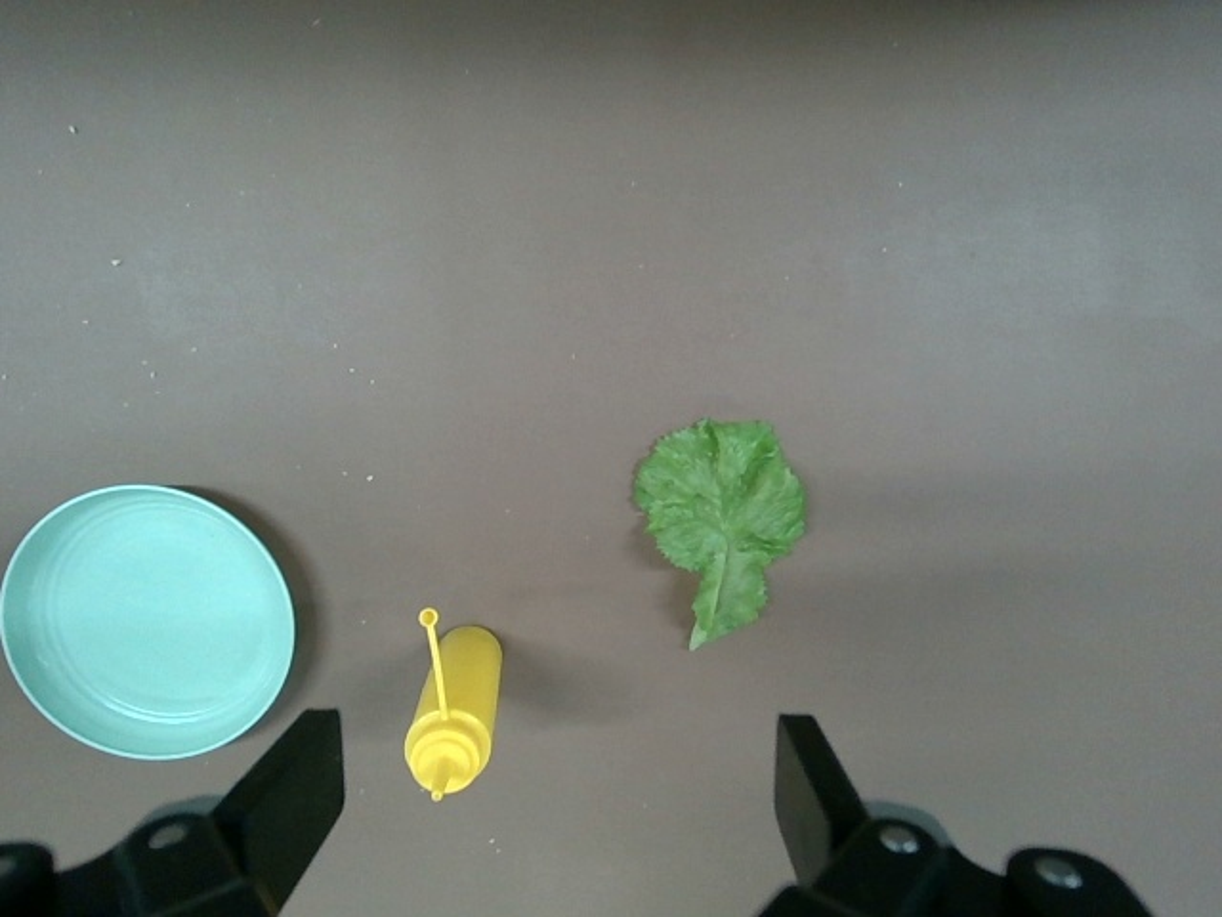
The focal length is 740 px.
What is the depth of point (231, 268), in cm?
50.4
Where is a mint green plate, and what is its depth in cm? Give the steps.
Pixel: (146, 610)
Edges: (147, 486), (147, 757)
Size in pixels = 757 - 486 = 271 px
Actual size ~ 19.7 cm
Depth = focal length * actual size / size in pixels = 740 * 19.7 / 271 = 53.8 cm
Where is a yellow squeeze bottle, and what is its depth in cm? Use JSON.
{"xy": [447, 746], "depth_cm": 39.6}
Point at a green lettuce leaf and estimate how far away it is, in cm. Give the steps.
Pixel: (718, 495)
Edges: (693, 425), (761, 606)
Size in pixels = sqrt((761 - 693)**2 + (606 - 425)**2) = 193 px
Actual size ~ 14.3 cm
Depth = focal length * actual size / size in pixels = 740 * 14.3 / 193 = 54.8 cm
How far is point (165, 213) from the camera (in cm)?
49.7
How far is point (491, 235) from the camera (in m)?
0.509
